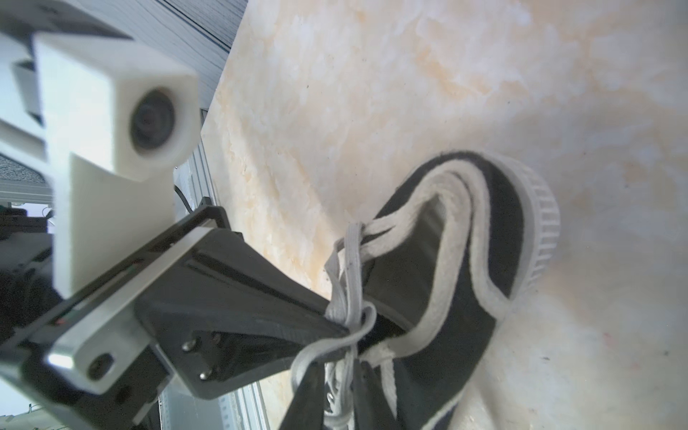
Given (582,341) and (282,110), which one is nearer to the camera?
(582,341)

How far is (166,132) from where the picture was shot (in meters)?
0.07

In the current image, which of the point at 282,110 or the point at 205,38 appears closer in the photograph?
the point at 282,110

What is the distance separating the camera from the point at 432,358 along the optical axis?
0.300 feet

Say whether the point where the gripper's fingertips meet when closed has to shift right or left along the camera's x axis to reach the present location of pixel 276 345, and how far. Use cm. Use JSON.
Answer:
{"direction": "left", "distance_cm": 3.0}

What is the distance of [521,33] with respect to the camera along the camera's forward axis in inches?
5.08

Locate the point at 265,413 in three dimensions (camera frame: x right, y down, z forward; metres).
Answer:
(-0.089, 0.208, 0.290)

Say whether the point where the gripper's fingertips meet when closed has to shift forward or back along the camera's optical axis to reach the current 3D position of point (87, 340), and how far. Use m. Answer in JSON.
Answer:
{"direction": "back", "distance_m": 0.026}

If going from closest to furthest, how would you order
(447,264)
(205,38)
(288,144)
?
(447,264)
(288,144)
(205,38)

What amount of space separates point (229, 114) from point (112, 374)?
0.38 metres

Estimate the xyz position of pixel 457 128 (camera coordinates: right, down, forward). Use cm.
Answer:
(7.3, -5.8, 15.0)

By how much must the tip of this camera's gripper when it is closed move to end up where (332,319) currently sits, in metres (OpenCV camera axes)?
(-0.004, -0.015, 0.005)

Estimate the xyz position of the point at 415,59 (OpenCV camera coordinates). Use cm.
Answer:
(5.3, -11.1, 17.0)

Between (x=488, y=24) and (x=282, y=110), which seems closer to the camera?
(x=488, y=24)

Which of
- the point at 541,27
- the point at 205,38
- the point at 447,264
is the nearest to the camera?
the point at 447,264

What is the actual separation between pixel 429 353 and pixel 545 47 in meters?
0.15

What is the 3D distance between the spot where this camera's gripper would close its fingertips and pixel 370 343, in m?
0.01

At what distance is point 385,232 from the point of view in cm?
10.0

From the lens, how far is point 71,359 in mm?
66

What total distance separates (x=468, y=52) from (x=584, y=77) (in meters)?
0.06

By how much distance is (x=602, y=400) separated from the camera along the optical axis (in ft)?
0.35

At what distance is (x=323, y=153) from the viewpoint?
231 mm

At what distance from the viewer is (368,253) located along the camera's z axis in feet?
0.34

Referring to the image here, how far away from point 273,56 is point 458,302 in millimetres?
328

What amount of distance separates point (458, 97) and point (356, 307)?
135 millimetres

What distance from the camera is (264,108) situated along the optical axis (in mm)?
306

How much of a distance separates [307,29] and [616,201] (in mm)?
280
